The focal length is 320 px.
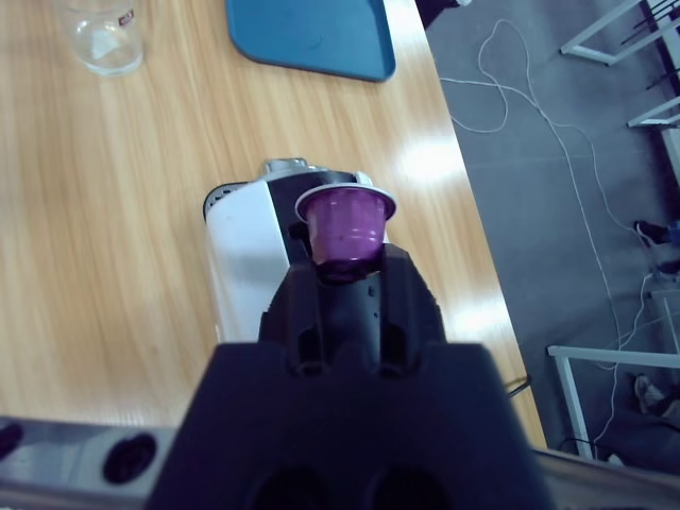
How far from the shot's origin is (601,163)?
2112 millimetres

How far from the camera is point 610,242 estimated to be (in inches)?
79.13

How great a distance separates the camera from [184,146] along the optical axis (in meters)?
0.340

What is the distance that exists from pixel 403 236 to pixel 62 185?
0.379 m

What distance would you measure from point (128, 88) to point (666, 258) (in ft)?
10.806

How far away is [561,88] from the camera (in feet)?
6.690

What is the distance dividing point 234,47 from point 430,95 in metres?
0.297

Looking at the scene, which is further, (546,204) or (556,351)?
(546,204)

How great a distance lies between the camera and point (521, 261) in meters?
1.633

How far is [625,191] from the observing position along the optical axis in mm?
2191

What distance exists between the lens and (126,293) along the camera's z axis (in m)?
0.300

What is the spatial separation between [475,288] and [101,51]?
53.1cm

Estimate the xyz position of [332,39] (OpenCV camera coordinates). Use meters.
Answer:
(-0.023, -0.320, 0.436)

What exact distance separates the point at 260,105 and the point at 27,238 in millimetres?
272

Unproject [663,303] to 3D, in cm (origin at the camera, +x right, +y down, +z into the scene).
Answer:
(224.7, 23.7, 219.4)

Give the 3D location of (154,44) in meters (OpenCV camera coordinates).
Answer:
(-0.214, -0.250, 0.342)

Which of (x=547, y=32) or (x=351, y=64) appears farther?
(x=547, y=32)

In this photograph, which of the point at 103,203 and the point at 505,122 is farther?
the point at 505,122

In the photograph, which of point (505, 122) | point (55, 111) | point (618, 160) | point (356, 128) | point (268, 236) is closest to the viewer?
point (268, 236)

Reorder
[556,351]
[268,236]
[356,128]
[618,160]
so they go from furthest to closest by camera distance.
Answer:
[618,160] > [556,351] > [356,128] > [268,236]

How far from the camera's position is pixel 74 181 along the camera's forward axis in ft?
0.966

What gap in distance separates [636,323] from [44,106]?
2807mm

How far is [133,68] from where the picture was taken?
0.329 meters
